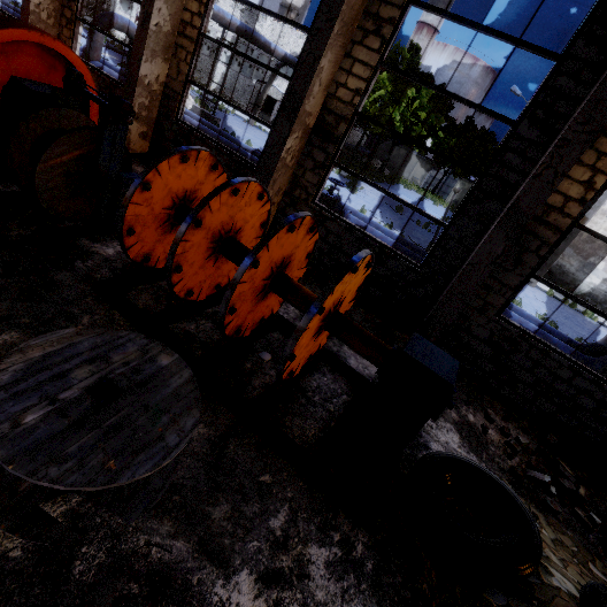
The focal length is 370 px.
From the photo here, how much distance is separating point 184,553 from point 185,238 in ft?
10.1

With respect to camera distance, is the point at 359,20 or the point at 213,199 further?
the point at 359,20

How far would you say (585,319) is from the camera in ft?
71.1

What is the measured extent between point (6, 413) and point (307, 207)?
272 inches

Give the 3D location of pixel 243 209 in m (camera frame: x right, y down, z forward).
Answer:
(-0.83, -1.30, 4.97)

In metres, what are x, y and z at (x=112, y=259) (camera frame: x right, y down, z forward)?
(-3.01, -0.71, 5.70)

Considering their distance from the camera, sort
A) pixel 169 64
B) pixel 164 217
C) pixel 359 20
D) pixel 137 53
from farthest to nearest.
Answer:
pixel 169 64
pixel 137 53
pixel 359 20
pixel 164 217

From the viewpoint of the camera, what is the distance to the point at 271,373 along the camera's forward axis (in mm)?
5322

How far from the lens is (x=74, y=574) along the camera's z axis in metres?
2.61

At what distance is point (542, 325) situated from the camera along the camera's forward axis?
423 inches

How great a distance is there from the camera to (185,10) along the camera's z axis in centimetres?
842

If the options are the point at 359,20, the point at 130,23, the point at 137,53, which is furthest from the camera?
the point at 130,23

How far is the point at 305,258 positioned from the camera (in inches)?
215

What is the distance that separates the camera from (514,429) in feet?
22.8

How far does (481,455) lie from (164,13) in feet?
36.6

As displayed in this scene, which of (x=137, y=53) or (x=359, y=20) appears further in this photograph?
(x=137, y=53)

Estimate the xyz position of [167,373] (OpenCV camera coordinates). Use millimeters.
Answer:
(-1262, 632, 3411)

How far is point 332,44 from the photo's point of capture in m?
6.64

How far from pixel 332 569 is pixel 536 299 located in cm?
2083

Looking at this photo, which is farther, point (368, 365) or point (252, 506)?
point (368, 365)

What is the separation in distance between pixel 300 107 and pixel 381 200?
63.1ft

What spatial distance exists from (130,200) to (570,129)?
6.26 metres

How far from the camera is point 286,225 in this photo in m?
4.21
